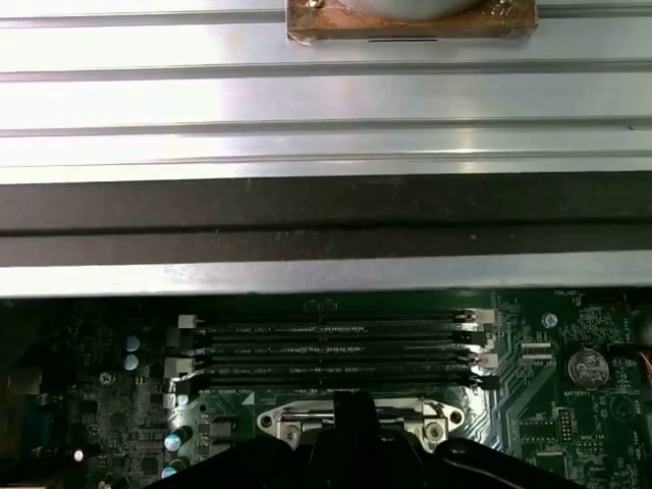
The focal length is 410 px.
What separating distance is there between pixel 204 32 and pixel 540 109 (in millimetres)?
221

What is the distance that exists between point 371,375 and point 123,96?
22.7cm

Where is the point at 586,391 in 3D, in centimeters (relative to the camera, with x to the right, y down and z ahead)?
(13.2, 7.1, 20.2)

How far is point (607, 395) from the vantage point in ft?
0.660

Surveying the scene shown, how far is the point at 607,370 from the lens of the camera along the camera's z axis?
7.77 inches

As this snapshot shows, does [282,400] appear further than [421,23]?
No

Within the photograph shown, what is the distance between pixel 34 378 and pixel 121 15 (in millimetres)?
229

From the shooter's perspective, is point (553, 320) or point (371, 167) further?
point (371, 167)

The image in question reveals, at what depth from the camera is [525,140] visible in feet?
0.818

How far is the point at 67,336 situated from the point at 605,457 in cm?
27.8

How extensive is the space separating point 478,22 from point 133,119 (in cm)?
22.4

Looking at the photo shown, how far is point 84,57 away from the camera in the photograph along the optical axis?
0.259 m

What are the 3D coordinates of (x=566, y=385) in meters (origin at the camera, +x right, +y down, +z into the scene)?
(0.122, 0.069, 0.202)

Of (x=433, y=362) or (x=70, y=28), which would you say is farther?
(x=70, y=28)

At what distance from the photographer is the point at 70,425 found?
20.1 cm

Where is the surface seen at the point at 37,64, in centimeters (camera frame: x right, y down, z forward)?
(-18.7, -12.0, 25.9)

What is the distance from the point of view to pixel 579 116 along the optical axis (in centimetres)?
25.1

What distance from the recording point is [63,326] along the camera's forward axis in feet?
0.683

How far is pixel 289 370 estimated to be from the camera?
20.3 centimetres

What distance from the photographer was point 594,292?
0.209m

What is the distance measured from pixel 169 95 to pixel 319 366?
0.191 m
